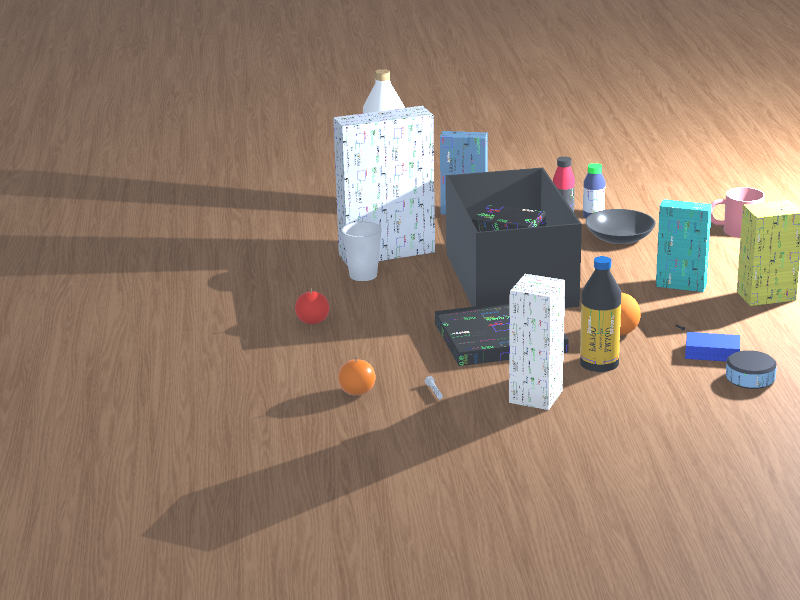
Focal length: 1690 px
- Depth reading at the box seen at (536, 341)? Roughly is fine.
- Approximately 2.8 m
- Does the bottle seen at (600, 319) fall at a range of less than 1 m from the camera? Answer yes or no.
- No
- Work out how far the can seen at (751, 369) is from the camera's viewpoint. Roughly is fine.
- Approximately 2.9 m
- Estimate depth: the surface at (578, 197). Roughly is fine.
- Approximately 3.7 m
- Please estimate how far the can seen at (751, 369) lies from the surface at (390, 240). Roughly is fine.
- Approximately 0.8 m
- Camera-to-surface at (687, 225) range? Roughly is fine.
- Approximately 3.2 m
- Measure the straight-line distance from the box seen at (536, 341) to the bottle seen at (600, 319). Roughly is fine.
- Approximately 0.2 m
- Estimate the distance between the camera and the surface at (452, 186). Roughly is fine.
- Approximately 3.3 m
